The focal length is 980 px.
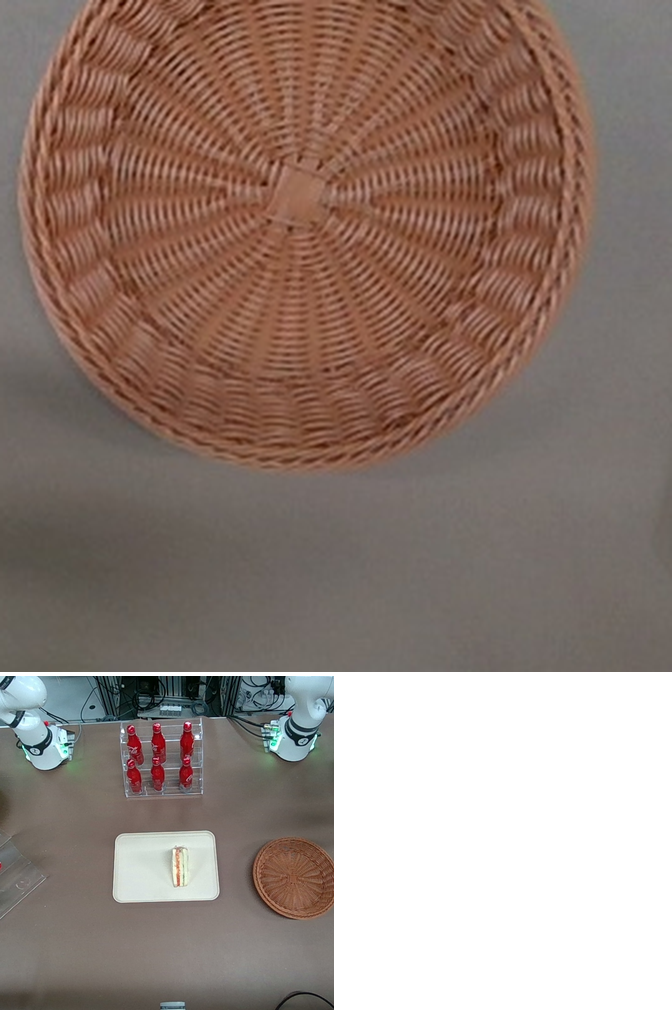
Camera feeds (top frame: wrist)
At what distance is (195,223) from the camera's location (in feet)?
1.81

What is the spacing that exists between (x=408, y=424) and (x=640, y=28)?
0.25 metres

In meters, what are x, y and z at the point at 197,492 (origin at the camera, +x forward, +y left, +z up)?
(0.591, 0.085, -0.096)

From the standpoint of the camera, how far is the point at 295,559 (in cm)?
60.5

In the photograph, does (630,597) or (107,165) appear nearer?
(107,165)

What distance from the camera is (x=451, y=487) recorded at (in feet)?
1.99

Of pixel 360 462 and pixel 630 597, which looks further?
pixel 630 597

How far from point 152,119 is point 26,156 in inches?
3.04

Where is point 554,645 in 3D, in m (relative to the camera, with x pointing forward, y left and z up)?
(0.632, -0.136, -0.196)

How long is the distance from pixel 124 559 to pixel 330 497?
135mm

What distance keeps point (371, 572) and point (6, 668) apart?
0.804ft

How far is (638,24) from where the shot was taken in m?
0.57

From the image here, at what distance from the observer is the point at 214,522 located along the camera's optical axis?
596mm

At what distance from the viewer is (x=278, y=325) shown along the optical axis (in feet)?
1.86

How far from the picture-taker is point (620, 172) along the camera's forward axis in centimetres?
58.2

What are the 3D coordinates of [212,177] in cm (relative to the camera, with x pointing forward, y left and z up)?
(54.8, 7.0, 8.8)

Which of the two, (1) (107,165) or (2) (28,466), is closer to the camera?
(1) (107,165)

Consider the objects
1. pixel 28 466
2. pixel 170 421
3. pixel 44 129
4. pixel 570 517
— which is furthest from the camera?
pixel 570 517

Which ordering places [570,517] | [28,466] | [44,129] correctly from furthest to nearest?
[570,517] → [28,466] → [44,129]

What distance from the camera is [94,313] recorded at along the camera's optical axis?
0.53 m

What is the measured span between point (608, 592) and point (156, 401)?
0.31m

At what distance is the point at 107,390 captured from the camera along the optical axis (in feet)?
1.70

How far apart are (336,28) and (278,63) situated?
0.04 meters
